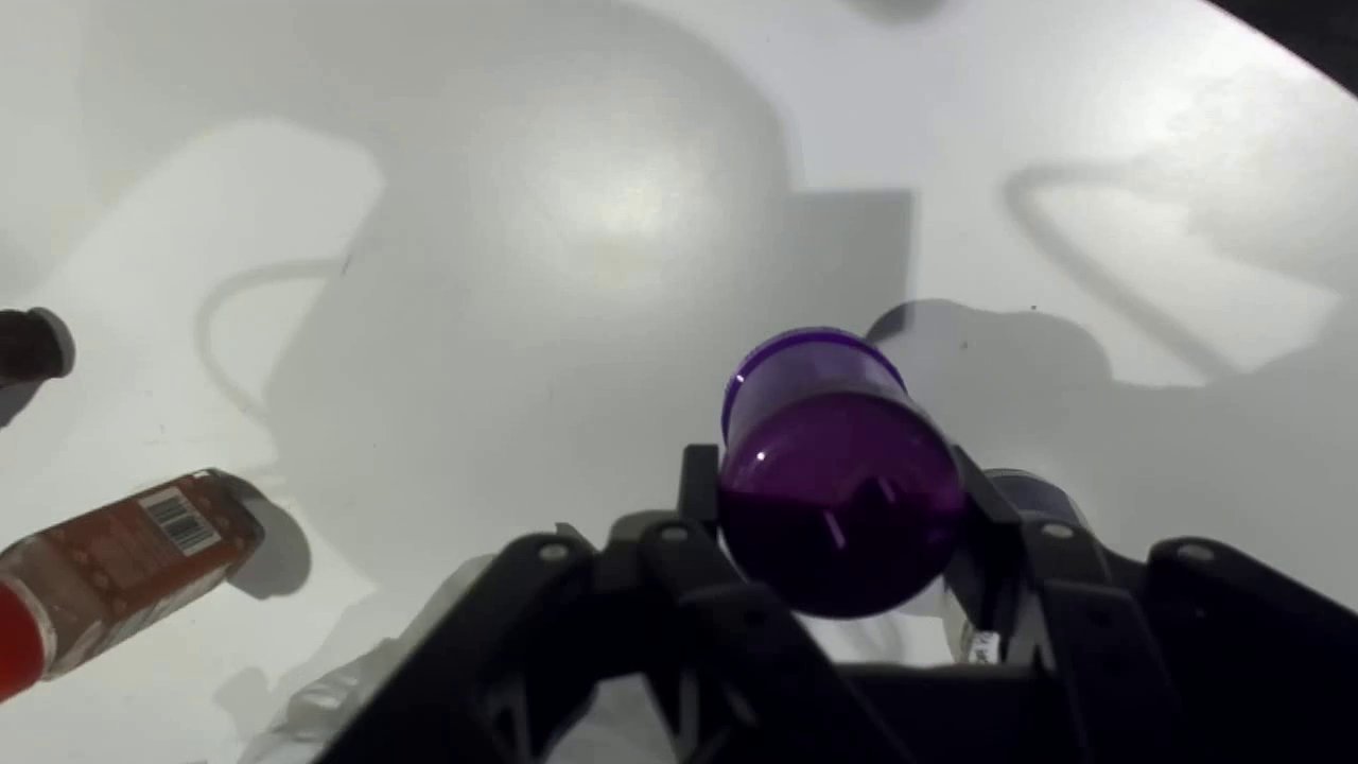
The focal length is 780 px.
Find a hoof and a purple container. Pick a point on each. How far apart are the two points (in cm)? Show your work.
Hoof: pixel (31, 345), depth ≈ 34.3 cm
Purple container: pixel (838, 509), depth ≈ 13.6 cm
Difference across the image ≈ 31.6 cm
Depth difference = 34.3 - 13.6 = 20.7 cm
Total distance = √(difference across the image² + depth difference²) = √(31.6² + 20.7²) = 37.8 cm
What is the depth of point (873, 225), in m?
0.250
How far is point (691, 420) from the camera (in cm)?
28.1
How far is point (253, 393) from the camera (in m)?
0.330
